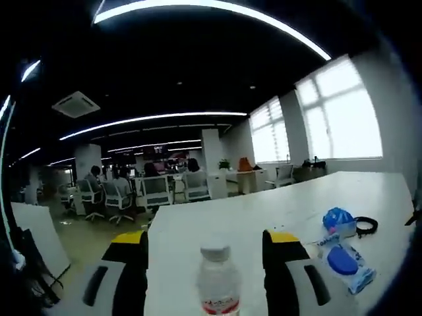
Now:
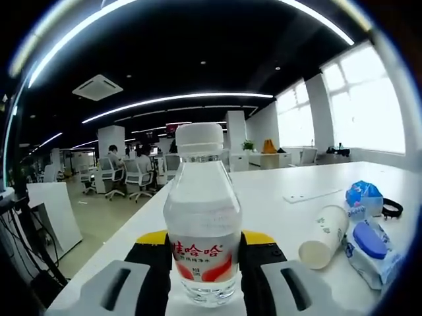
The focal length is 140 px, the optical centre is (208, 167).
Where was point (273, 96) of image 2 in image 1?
[247, 113]
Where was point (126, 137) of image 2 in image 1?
[102, 156]
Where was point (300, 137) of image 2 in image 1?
[275, 152]
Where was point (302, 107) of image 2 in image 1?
[276, 123]
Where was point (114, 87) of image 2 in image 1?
[92, 106]
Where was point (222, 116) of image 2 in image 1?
[197, 134]
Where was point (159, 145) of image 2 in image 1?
[137, 165]
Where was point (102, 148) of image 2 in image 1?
[79, 166]
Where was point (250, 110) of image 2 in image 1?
[224, 128]
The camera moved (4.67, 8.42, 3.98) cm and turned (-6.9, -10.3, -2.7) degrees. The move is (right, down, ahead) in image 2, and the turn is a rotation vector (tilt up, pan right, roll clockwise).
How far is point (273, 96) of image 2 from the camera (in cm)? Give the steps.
Same point in image 1: (247, 113)
Lens distortion: too large to triangulate
Estimated depth ≈ 423.2 cm
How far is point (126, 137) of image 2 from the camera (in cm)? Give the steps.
Same point in image 1: (102, 156)
Lens distortion: too large to triangulate
Estimated depth ≈ 550.2 cm
